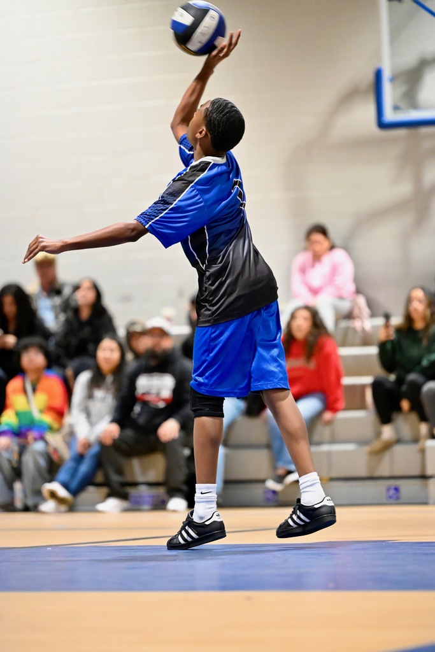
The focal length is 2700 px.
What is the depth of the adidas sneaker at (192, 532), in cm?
1038.0
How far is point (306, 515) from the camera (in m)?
10.398
